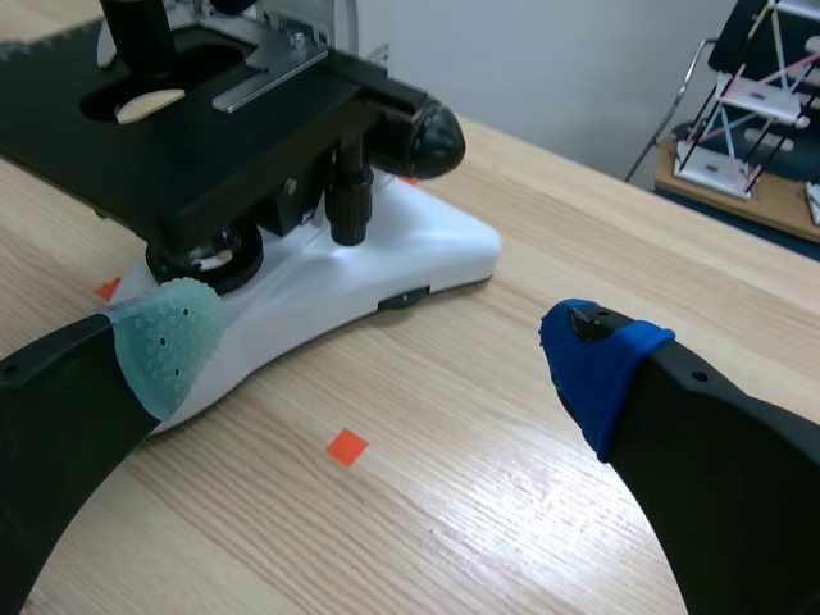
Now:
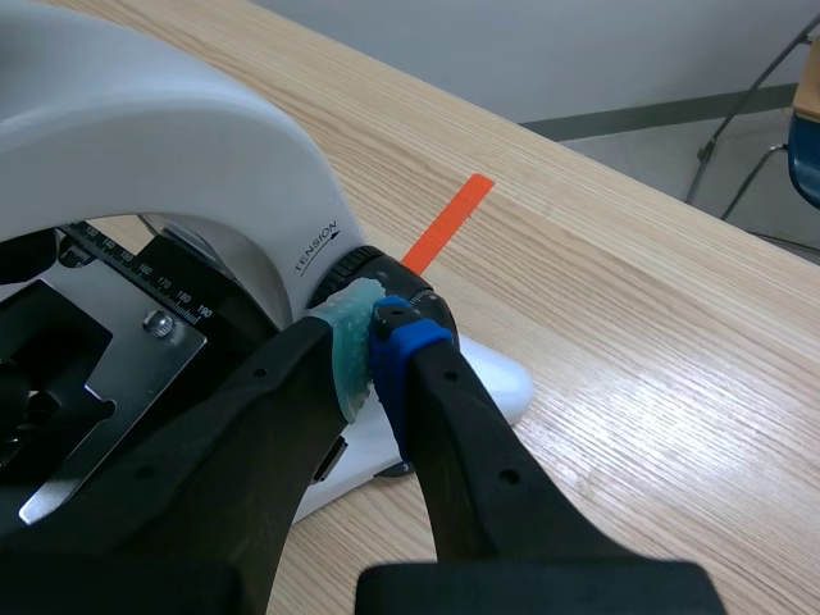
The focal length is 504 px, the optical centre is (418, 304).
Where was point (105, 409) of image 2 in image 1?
[264, 71]
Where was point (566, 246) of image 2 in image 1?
[511, 187]
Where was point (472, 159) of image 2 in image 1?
hidden
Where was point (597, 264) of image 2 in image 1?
[535, 198]
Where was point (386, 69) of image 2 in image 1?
hidden
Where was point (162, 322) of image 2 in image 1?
[298, 35]
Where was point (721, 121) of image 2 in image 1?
hidden
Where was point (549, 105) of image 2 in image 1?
hidden
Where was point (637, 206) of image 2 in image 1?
[559, 168]
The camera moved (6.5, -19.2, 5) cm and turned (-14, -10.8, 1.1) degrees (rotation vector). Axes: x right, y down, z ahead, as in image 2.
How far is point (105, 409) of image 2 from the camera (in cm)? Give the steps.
In image 1: (264, 71)
Lens distortion: small
With the camera's turn undone = (264, 71) rotated by (14, 10.8, -1.1) degrees = (342, -84)
Shift in y = -84 - 409 = -493 px
Pixels from centre = -84 - 304 = -388 px
Depth = (focal length * move down - pixels from centre * move ahead) / shift = (504 * (-19.2) - (-388) * 5) / (-493) = (-9676.8 - (-1940)) / (-493) = -7736.8 / (-493) = 15.7 cm
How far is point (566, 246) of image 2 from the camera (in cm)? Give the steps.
In image 1: (511, 187)
Lens distortion: small
With the camera's turn undone = (511, 187) rotated by (14, 10.8, -1.1) degrees = (625, 31)
Shift in y = 31 - 246 = -215 px
Pixels from centre = 31 - 304 = -273 px
Depth = (focal length * move down - pixels from centre * move ahead) / shift = (504 * (-19.2) - (-273) * 5) / (-215) = (-9676.8 - (-1365)) / (-215) = -8311.8 / (-215) = 38.7 cm
